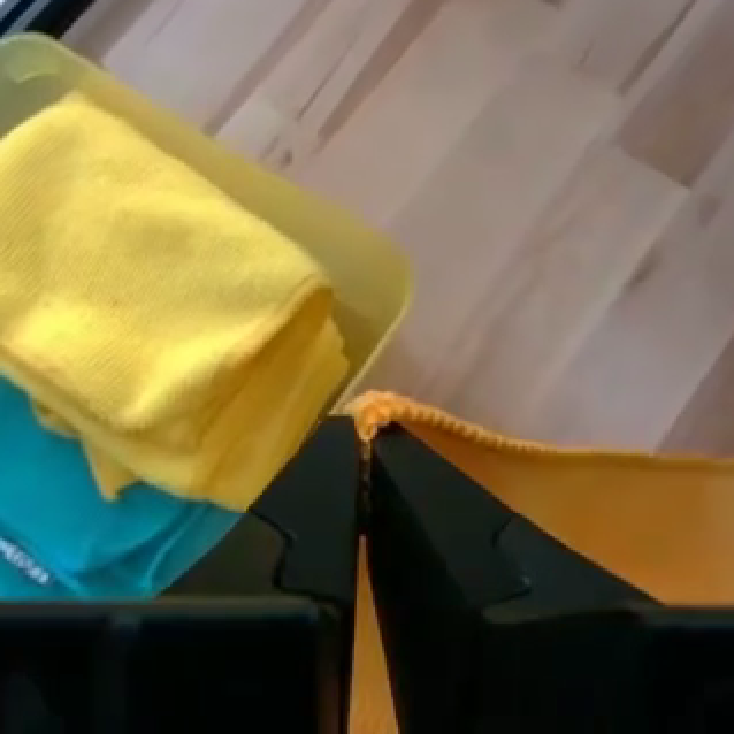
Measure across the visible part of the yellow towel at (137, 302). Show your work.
Physical size ≈ 9.9 cm
Edges: (40, 407), (232, 203)
Size in the image = √((232 − 40)² + (407 − 203)²) = 280 px
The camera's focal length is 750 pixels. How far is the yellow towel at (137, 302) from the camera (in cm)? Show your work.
Distance = focal length × physical size ÷ size in the image = 750 × 9.9 ÷ 280 = 26.5 cm
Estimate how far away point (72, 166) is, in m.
0.274
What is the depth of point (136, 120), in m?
0.326
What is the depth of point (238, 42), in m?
0.344
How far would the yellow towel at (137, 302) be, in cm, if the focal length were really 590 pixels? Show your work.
Distance = focal length × physical size ÷ size in the image = 590 × 9.9 ÷ 280 = 20.9 cm
